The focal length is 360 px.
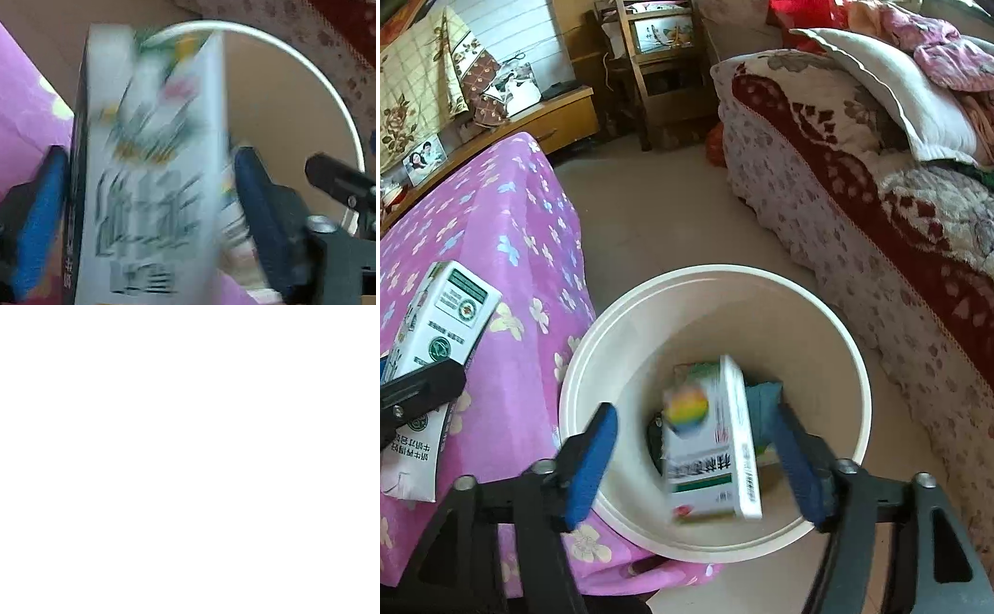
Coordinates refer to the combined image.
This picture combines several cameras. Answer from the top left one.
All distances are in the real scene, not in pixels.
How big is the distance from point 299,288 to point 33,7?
0.80m

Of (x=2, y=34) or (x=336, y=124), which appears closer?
(x=2, y=34)

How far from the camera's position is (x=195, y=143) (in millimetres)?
112

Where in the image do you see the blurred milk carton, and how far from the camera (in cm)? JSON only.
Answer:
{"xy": [151, 202], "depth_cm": 10.6}

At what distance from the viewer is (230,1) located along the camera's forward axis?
2.190 feet

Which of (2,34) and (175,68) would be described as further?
(2,34)

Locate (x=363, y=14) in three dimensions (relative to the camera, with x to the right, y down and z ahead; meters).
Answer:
(0.275, -0.195, 0.473)

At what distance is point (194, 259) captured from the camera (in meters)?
0.10

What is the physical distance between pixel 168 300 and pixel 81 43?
0.70 metres

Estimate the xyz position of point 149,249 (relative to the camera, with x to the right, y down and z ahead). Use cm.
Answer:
(-1.1, 2.9, 10.4)

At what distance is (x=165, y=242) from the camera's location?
0.10m

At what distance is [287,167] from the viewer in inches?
17.34

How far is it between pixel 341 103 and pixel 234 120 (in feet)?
0.51

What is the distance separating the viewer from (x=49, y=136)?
0.16 metres

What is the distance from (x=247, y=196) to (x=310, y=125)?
0.31 meters

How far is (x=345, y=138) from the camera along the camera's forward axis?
351mm

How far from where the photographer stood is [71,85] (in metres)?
0.67

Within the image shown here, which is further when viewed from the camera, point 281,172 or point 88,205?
point 281,172
